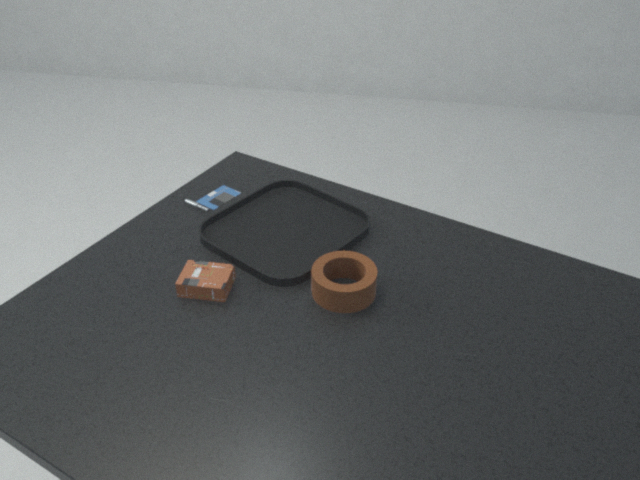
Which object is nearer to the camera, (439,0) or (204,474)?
(204,474)

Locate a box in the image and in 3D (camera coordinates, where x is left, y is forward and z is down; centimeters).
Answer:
(205, 281), at (20.1, 110.7, 7.3)

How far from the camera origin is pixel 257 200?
1.373 m

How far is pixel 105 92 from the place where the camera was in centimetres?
410.2

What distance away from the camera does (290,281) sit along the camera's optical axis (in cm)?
113.8

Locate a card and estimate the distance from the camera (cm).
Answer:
[218, 197], 138.6 cm

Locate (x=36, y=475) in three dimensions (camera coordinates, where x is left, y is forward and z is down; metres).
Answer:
(0.829, 1.847, 0.689)

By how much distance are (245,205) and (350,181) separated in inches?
74.16

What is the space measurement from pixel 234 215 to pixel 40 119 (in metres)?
2.946

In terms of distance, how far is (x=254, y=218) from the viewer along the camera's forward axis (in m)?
1.317

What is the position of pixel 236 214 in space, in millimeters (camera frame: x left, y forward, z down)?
(176, 1328, -54)

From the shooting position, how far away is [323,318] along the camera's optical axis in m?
1.077

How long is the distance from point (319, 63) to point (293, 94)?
26.0 cm

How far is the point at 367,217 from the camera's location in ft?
4.249

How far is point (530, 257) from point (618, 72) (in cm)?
300.6

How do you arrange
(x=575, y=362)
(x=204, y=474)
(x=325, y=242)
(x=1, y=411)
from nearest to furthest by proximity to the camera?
(x=204, y=474) < (x=1, y=411) < (x=575, y=362) < (x=325, y=242)

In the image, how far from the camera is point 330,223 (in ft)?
4.272

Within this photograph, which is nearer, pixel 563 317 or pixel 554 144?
pixel 563 317

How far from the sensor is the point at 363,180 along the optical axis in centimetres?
320.9
